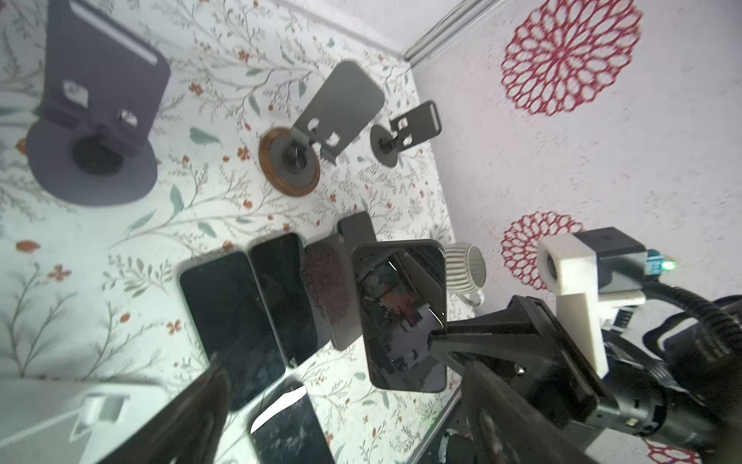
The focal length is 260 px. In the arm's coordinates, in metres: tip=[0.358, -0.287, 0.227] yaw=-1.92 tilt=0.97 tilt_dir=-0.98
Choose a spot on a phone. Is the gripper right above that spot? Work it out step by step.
Phone: pixel (220, 284)
Spot straight below the gripper: (200, 334)
Error right in the image ≈ 0.013 m
Error up in the image ≈ 0.045 m
Image right, in the arm's axes = (cos(yaw), sin(yaw)) = (cos(-1.92), sin(-1.92)) = (-0.342, -0.940)
Image up, in the arm's axes = (-sin(yaw), cos(yaw)) = (0.940, -0.342)
Move = error right × image right + error up × image up = 0.013 × (-0.342, -0.940) + 0.045 × (0.940, -0.342) = (0.038, -0.028) m
Target = tip + move = (0.358, -0.287) + (0.038, -0.028) = (0.396, -0.315) m
Distance to move = √(0.038² + (-0.028)²) = 0.047 m
Lined up (within 0.02 m)? 0.047 ≥ 0.02, so no
